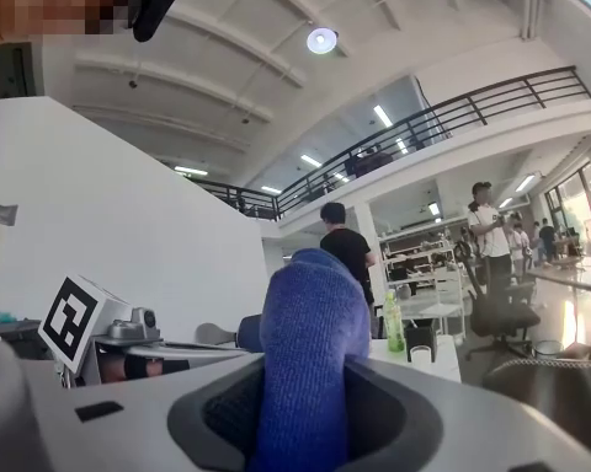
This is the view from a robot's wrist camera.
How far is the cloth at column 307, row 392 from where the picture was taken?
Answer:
About 7 cm.
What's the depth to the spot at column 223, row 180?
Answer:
About 748 cm.
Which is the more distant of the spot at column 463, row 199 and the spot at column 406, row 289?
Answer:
The spot at column 463, row 199.
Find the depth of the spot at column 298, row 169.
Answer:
About 726 cm.
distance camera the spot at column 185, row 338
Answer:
About 158 cm.
